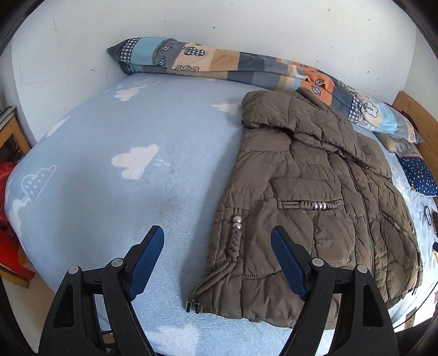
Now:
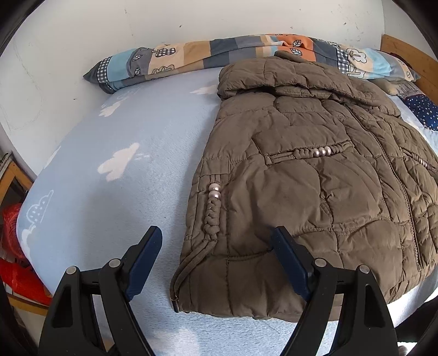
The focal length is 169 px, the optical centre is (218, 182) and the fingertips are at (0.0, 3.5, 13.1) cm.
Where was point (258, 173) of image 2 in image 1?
[273, 215]
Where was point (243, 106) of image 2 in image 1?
[265, 145]
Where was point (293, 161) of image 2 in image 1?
[297, 211]
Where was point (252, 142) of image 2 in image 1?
[269, 185]
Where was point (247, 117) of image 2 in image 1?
[268, 160]
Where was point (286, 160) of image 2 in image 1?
[293, 208]
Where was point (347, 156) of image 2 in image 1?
[336, 213]
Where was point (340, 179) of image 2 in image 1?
[327, 232]
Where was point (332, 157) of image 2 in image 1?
[325, 212]
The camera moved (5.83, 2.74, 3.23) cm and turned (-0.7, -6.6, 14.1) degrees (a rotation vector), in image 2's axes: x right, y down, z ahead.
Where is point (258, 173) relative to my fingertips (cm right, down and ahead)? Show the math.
In image 1: (273, 215)
Lens distortion: too large to triangulate
Depth by eye ≈ 15.7 cm
Right of the camera = (x - centre x) · depth / focal length = (258 - 218) · 15.7 / 169 = 3.7 cm
Down from the camera = (y - centre y) · depth / focal length = (173 - 182) · 15.7 / 169 = -0.8 cm
Offset = (right, down, depth) - fingertips = (3.7, -0.8, 15.7) - (0.0, 3.5, 13.1) = (3.7, -4.3, 2.6) cm
Is that point where the fingertips would close? no
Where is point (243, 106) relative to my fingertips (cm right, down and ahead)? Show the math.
In image 1: (265, 145)
Lens distortion: small
Without the rotation = (265, 145) rotated by (0.7, 6.6, -14.1) degrees = (275, 128)
Disparity in x = 275 - 243 = 32 px
Pixels from centre = 275 - 218 = 57 px
Depth = (focal length · move right - pixels from centre · move ahead) / disparity = (169 · 5.83 - 57 · 3.23) / 32 = (985.27 - 184.11) / 32 = 801.16 / 32 = 25.0 cm
Right of the camera ≈ 4.1 cm
Down from the camera ≈ -12.2 cm
Offset = (right, down, depth) - fingertips = (4.1, -12.2, 25.0) - (0.0, 3.5, 13.1) = (4.1, -15.7, 11.9) cm
Is that point where the fingertips would close? no
